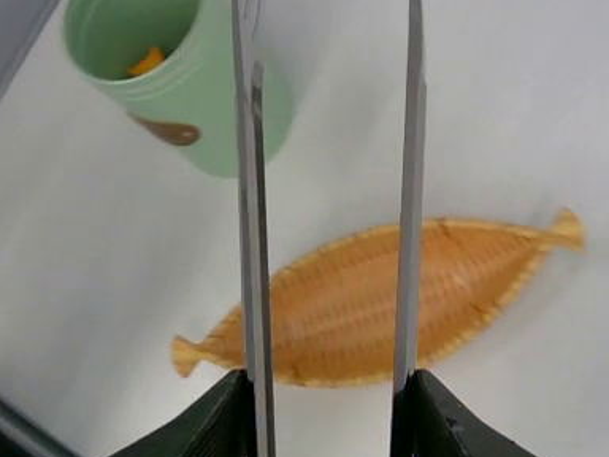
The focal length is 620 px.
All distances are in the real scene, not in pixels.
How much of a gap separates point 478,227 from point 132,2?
293 mm

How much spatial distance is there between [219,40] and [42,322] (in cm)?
30.1

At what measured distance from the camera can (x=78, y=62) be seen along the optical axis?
424 mm

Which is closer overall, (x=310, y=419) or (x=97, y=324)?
(x=310, y=419)

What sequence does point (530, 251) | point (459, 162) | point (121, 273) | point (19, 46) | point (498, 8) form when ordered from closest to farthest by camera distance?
point (530, 251) → point (459, 162) → point (498, 8) → point (121, 273) → point (19, 46)

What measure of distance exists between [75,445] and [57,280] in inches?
5.73

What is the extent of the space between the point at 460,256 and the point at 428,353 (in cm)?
7.2

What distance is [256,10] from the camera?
22.32 inches

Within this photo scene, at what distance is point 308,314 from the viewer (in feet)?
1.50

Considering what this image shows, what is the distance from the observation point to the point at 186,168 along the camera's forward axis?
0.55 meters

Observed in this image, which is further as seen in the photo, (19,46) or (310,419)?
(19,46)

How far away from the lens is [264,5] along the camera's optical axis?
0.58m

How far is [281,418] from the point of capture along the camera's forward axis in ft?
1.50

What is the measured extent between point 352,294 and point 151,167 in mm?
226

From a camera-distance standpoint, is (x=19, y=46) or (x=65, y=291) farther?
(x=19, y=46)

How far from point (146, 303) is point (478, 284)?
271 mm

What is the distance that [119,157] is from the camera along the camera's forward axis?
0.58 metres

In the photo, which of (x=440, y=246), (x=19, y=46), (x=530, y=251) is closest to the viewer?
(x=530, y=251)

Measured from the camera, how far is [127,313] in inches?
20.71

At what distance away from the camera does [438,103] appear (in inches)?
19.60

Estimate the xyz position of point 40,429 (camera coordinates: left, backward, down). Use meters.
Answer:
(0.223, -0.522, 0.170)

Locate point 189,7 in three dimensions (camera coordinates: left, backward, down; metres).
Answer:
(0.085, -0.488, -0.164)

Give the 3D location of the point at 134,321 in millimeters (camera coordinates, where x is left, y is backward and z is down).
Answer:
(142, -522, 78)
